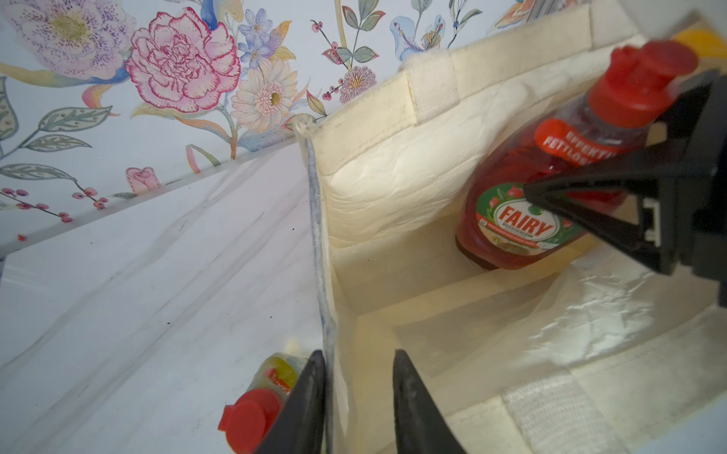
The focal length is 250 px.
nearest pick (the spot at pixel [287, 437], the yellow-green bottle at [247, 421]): The spot at pixel [287, 437]
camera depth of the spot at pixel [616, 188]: 13cm
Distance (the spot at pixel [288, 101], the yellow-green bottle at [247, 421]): 48cm
